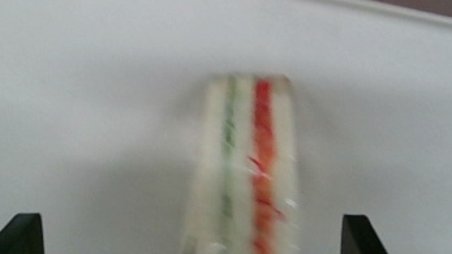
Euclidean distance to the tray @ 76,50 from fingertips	6.8 inches
